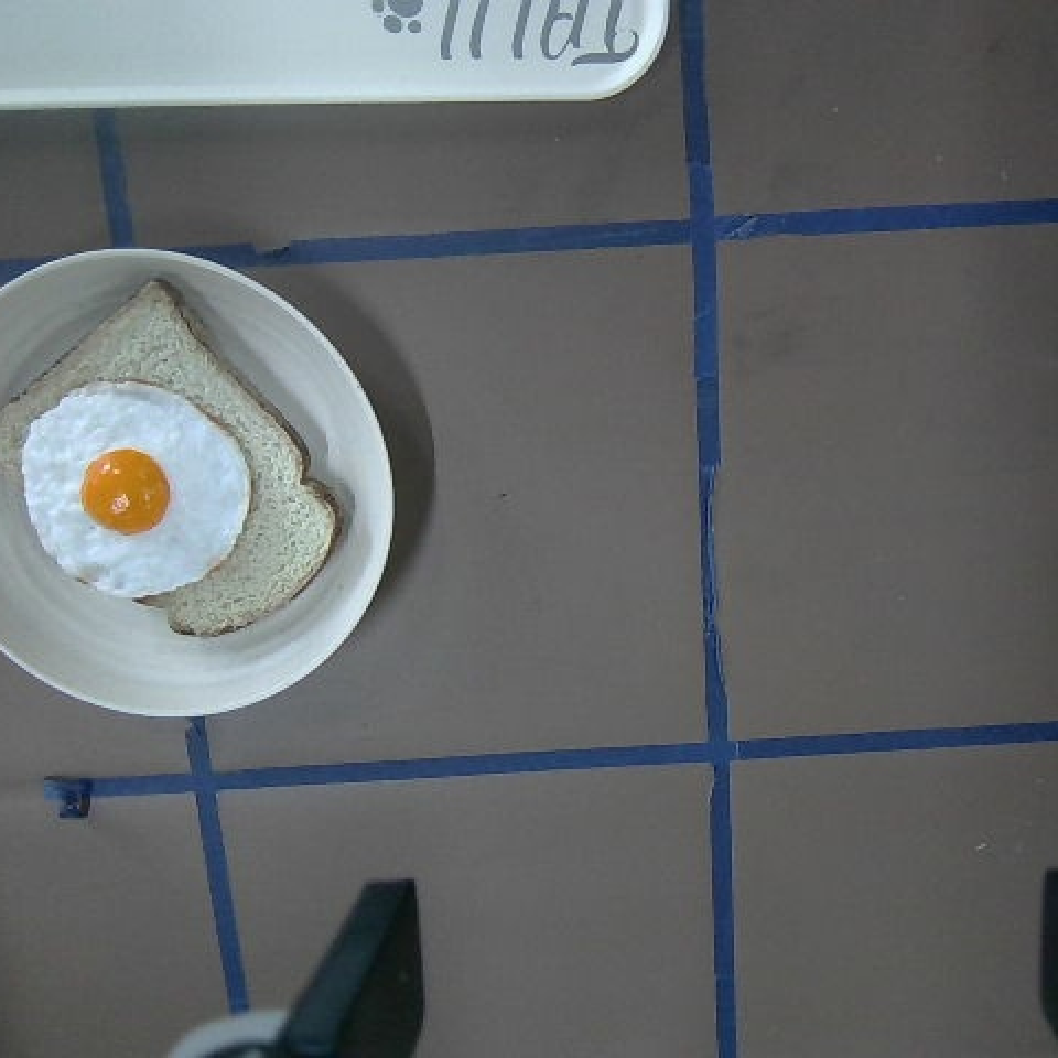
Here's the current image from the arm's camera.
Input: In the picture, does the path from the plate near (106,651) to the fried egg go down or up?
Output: up
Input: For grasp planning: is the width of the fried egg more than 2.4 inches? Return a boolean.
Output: true
